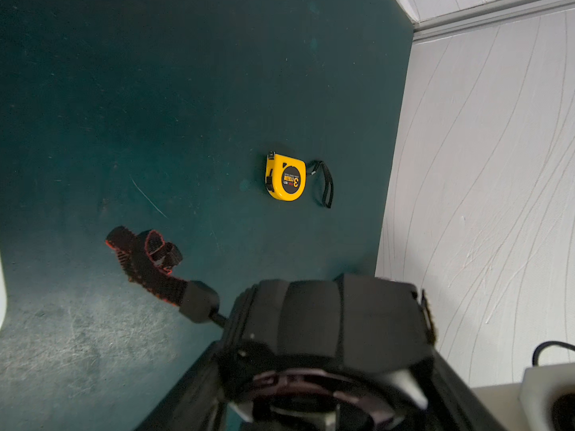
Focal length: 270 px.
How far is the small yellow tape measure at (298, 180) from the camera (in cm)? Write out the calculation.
Real size ≈ 4.8 cm
Endpoints: (296, 198), (302, 161)
Size in pixels = √((302 - 296)² + (198 - 161)²) = 37 px
Depth = focal length · real size / size in pixels = 270 · 4.8 / 37 = 35.0 cm
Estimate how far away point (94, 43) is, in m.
0.21
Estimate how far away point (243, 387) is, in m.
0.07
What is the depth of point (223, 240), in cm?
31.8
